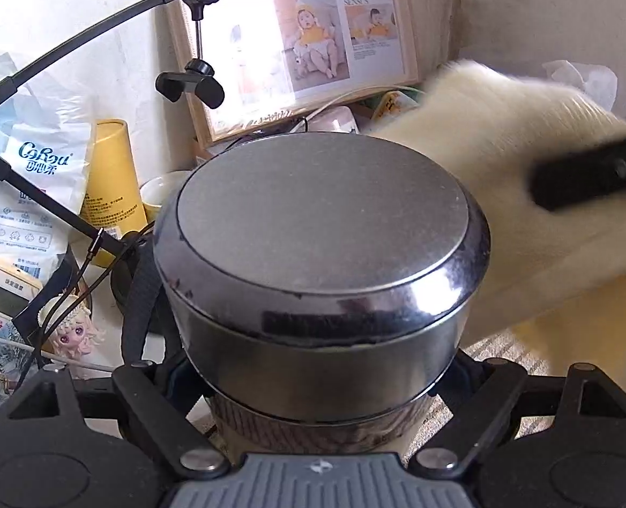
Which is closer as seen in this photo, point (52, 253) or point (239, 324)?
point (239, 324)

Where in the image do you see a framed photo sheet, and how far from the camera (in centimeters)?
(302,39), 48.8 centimeters

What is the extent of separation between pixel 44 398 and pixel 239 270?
0.060m

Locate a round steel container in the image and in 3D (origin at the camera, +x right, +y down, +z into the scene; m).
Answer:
(321, 258), at (0.001, 0.001, 0.072)

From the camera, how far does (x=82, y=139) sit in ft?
0.914

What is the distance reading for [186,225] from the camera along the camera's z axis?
3.08 inches

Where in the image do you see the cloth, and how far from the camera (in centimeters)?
(522, 197), 13.7 centimeters

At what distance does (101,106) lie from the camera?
417mm

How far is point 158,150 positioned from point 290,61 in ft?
0.692

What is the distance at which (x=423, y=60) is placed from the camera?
68.6 centimetres

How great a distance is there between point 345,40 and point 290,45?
9.3cm

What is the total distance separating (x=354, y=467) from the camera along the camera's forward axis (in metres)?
0.057

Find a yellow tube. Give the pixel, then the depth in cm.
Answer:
(112, 178), 38.7 cm

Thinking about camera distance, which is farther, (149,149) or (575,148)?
(149,149)

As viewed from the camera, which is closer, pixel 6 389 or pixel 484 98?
pixel 484 98

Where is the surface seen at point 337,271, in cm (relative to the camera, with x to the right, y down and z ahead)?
(0.4, 0.3, 7.0)

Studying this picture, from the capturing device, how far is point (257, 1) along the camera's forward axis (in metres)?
0.436

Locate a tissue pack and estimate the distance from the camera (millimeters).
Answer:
[28, 212], 269 millimeters

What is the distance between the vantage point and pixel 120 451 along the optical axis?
0.059 meters

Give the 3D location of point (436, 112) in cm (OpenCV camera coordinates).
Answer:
(5.1, -5.8, 15.4)

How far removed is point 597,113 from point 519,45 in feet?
2.020

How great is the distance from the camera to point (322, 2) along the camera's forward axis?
1.581 ft
